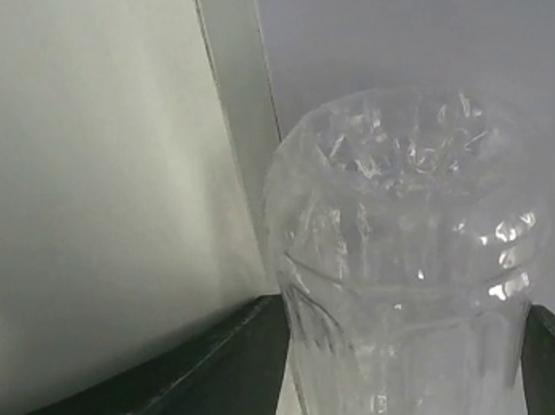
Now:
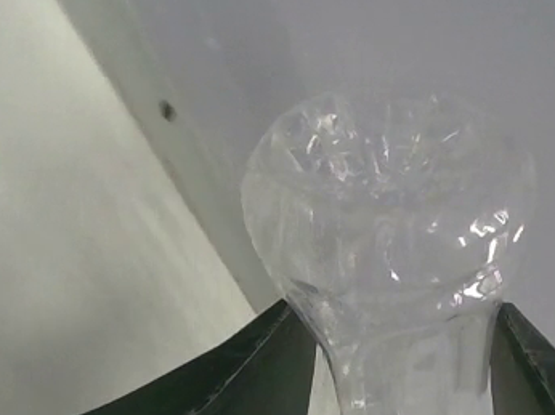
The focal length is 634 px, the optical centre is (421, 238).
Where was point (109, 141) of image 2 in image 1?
hidden
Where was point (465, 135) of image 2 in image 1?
moved
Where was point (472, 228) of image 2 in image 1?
moved
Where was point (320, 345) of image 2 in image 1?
moved
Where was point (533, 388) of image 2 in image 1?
on the gripper
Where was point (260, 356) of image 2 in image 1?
on the gripper
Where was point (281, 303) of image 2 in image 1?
on the gripper
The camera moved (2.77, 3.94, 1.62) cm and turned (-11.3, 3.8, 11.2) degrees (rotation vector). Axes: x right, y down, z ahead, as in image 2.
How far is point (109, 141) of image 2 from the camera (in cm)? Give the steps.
Match in image 1: hidden, so can't triangulate
Estimated depth ≈ 14.2 cm
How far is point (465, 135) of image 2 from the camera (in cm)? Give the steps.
Match in image 1: it moved, so can't triangulate
Estimated depth ≈ 15.3 cm
